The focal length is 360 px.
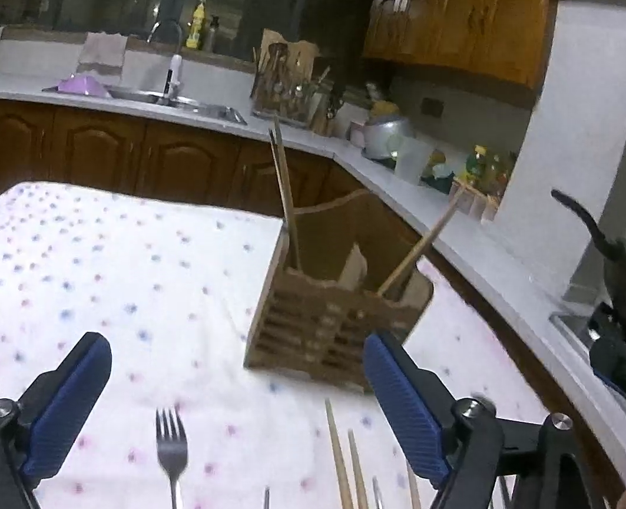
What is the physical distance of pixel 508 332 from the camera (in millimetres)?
590

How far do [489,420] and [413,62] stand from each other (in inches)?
63.49

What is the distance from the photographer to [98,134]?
3.505 ft

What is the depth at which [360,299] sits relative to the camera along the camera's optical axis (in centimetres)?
31.4

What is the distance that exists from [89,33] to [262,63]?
2.823 ft

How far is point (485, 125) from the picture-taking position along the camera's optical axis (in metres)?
1.35

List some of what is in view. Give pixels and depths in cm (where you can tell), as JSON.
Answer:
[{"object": "dotted tablecloth", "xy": [75, 274], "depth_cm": 35.0}, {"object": "wooden utensil holder", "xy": [334, 321], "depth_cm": 32.5}, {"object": "sink", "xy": [158, 97]}, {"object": "metal fork", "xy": [174, 486], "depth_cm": 20.6}]

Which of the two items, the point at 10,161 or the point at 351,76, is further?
the point at 351,76

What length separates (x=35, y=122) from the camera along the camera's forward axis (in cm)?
95.4

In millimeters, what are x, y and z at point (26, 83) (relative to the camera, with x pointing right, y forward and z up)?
(-1161, 1045, 728)

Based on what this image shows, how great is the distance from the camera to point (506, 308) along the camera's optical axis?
1.982 feet

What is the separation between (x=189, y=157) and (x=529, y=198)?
1.14 m

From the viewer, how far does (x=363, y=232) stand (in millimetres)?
357

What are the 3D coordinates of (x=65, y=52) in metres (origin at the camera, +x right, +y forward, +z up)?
(-1.151, 1.261, 0.995)

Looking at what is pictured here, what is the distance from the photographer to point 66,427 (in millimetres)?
67

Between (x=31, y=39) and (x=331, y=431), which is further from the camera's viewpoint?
(x=31, y=39)

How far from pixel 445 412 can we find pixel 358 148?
1746 millimetres
